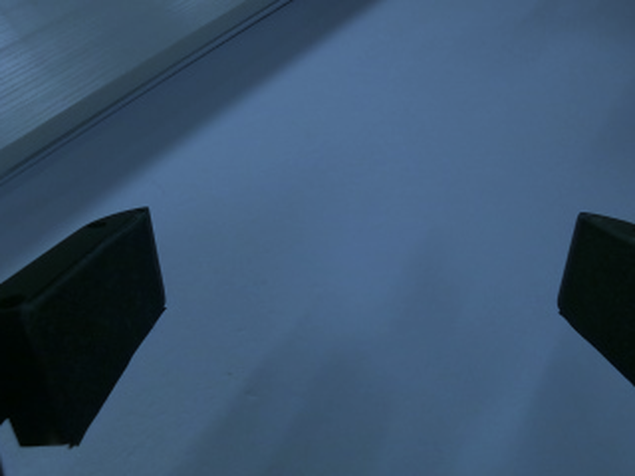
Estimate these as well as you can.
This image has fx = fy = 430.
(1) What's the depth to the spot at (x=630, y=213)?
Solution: Roughly 16.9 centimetres.
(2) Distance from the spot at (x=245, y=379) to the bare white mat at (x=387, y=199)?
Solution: Roughly 8.9 centimetres.
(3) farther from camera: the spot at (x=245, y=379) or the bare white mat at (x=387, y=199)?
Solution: The bare white mat at (x=387, y=199).
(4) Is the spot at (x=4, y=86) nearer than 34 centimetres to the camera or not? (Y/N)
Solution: Y.
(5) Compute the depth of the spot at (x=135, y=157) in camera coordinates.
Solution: Roughly 19.4 centimetres.
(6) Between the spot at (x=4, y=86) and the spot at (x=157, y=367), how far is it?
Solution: Roughly 15.8 centimetres.
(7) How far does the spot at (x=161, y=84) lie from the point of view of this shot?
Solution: Roughly 22.2 centimetres.
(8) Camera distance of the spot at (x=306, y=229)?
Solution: Roughly 17.0 centimetres.
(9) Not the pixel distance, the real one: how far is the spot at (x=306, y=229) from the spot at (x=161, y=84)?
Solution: Roughly 11.8 centimetres.
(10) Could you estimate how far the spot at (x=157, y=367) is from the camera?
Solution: Roughly 14.1 centimetres.
